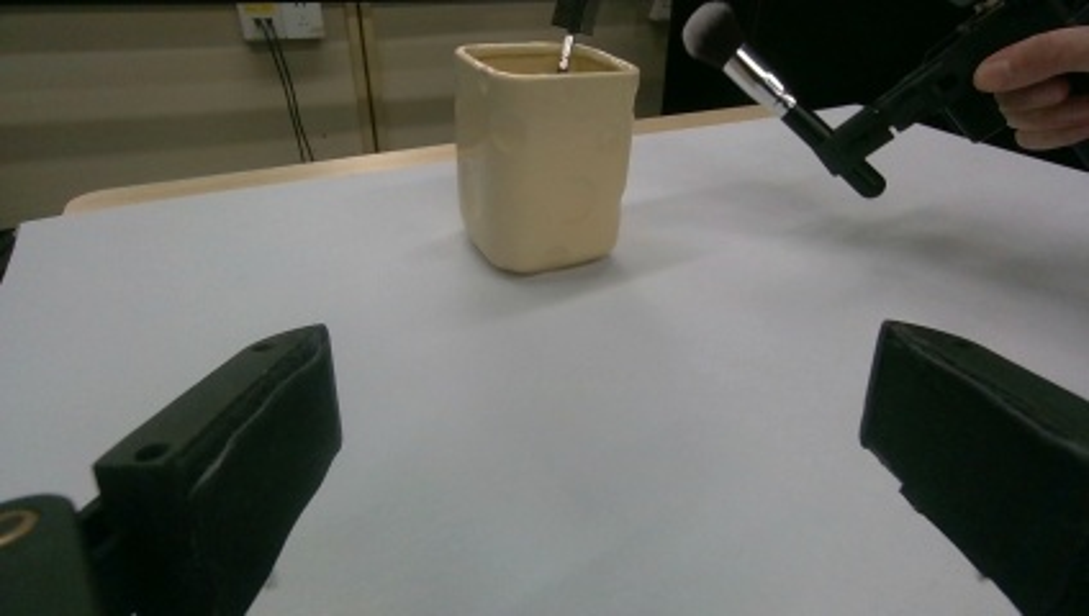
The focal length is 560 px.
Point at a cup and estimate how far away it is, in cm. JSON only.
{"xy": [543, 119], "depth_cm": 26.2}
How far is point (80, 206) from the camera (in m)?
0.403
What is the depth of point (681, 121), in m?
0.651
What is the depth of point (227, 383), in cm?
7.2
